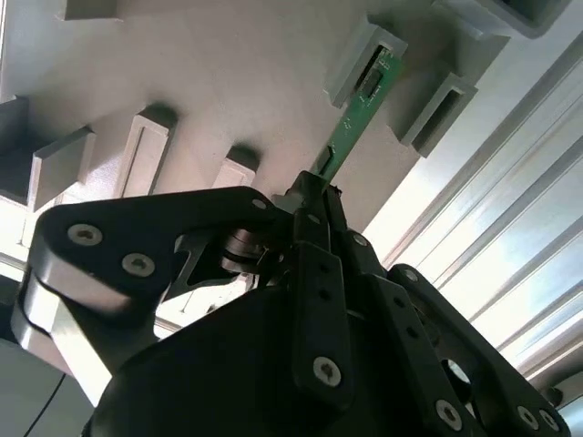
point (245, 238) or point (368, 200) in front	point (245, 238)
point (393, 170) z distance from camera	19.3 centimetres
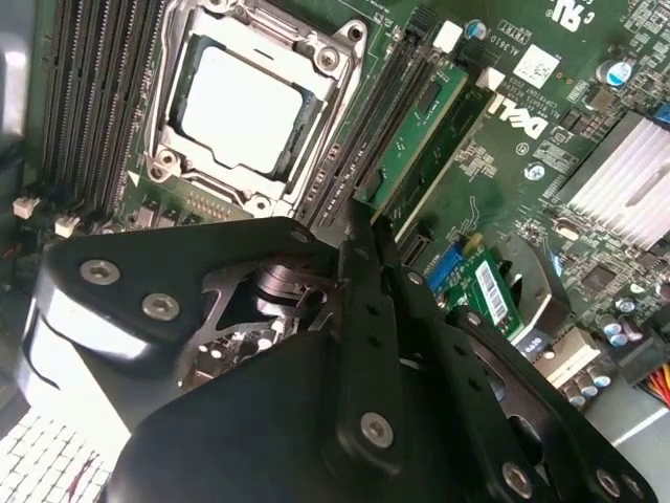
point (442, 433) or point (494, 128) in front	point (442, 433)
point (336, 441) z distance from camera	6.3 centimetres
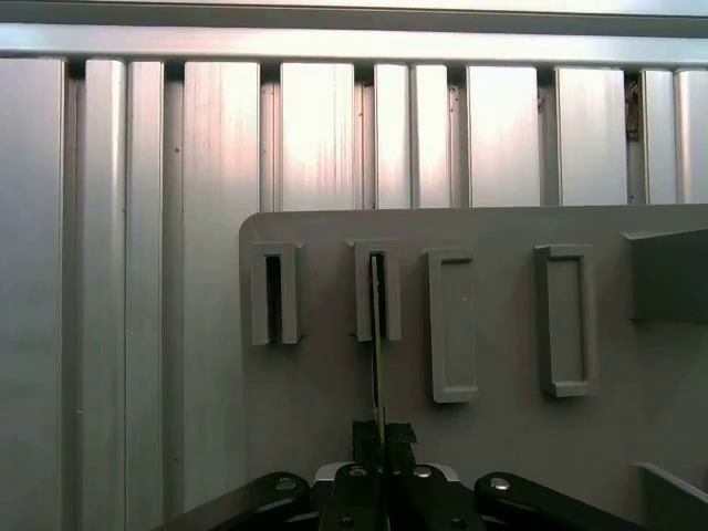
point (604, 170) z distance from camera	19.0 centimetres
